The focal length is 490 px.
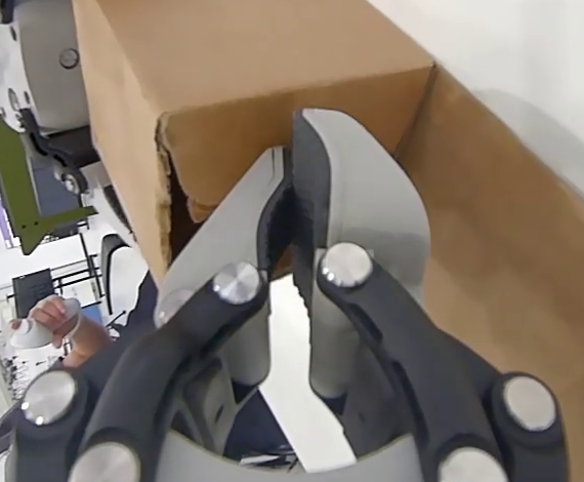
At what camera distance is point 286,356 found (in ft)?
1.08

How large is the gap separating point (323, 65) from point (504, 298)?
7.7cm

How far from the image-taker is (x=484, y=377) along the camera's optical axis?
76 mm

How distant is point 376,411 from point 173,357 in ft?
0.11

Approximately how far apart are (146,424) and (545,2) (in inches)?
4.06

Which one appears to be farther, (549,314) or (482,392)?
(549,314)

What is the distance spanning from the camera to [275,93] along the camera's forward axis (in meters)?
0.11

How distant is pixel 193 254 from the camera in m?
0.10

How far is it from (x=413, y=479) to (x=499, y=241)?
0.256 feet

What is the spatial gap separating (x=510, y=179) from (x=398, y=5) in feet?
0.19

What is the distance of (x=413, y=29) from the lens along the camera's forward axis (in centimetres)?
12.7

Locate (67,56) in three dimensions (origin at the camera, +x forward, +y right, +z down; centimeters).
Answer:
(19.6, -9.7, -7.7)

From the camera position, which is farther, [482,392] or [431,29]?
[431,29]

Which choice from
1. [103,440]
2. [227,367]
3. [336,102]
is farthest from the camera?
[336,102]

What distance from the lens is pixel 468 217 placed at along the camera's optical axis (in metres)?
0.13

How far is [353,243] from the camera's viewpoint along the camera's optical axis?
0.10 metres

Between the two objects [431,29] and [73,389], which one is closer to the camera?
[73,389]

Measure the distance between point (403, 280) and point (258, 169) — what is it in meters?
0.04

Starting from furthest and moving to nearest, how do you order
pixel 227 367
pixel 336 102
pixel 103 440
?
pixel 336 102, pixel 227 367, pixel 103 440

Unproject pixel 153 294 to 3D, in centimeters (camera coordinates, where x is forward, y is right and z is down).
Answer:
(89.6, -25.0, 8.9)

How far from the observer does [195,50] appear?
118 mm

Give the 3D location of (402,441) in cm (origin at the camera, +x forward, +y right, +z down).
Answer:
(6.7, 1.4, 2.5)

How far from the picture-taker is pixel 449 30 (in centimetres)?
11.6
